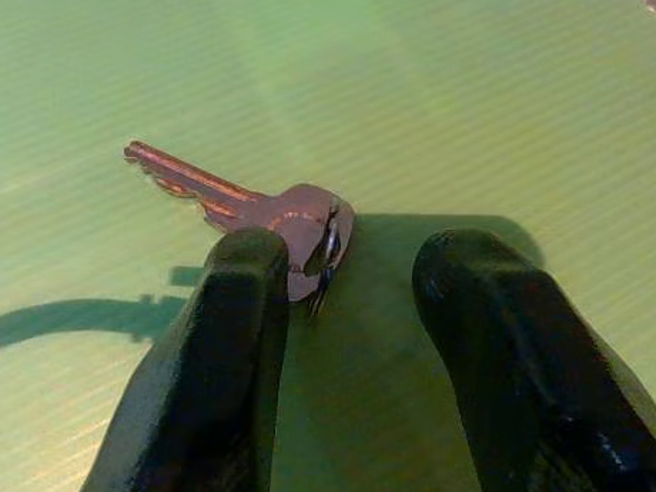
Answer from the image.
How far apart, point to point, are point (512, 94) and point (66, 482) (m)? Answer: Approximately 0.12m
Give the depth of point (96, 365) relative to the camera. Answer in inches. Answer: Approximately 4in
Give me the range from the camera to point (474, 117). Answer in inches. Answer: Approximately 5in
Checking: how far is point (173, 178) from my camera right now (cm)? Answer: Approximately 12cm
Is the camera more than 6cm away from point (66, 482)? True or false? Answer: True
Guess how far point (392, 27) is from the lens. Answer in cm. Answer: Approximately 14cm
